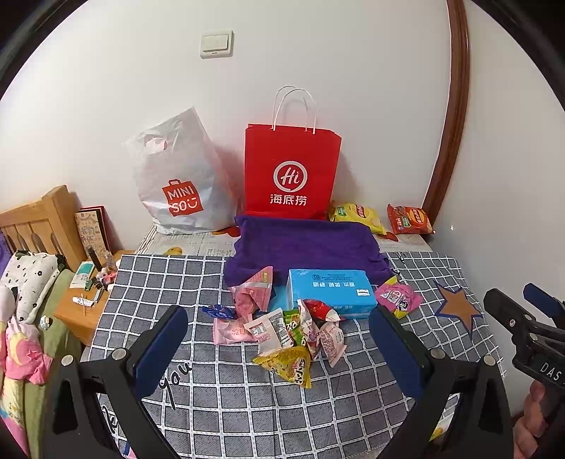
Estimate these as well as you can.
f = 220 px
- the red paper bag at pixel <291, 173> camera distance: 52 cm
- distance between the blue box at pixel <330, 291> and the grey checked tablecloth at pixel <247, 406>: 23 cm
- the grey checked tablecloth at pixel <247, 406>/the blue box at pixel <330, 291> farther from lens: the blue box
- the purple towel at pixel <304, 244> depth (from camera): 56 cm
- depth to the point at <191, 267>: 45 cm
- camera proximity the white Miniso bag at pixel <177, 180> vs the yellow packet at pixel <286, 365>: the yellow packet
